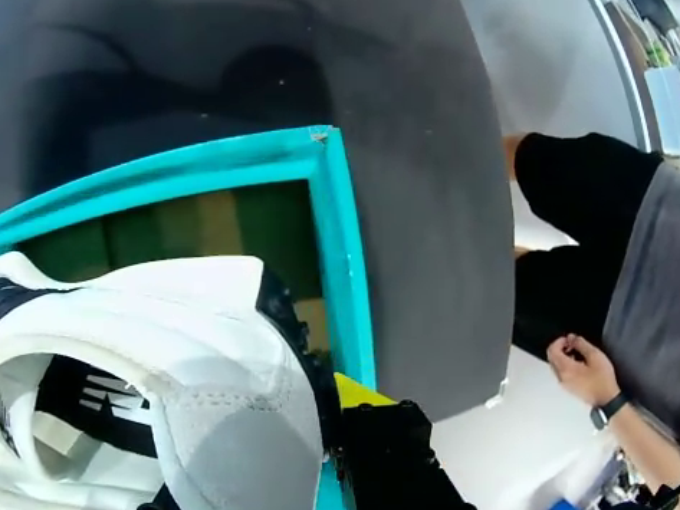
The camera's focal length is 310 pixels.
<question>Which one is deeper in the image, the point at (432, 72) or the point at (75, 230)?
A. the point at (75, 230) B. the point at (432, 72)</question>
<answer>B</answer>
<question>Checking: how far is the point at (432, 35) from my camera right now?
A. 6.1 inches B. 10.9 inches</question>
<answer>B</answer>
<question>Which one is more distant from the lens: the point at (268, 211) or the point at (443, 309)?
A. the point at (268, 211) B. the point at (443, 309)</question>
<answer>B</answer>
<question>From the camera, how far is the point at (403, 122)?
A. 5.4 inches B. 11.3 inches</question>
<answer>B</answer>
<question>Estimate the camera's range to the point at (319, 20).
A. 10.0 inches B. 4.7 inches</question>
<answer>A</answer>
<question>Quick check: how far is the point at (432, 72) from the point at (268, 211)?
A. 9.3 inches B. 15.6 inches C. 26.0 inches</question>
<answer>A</answer>
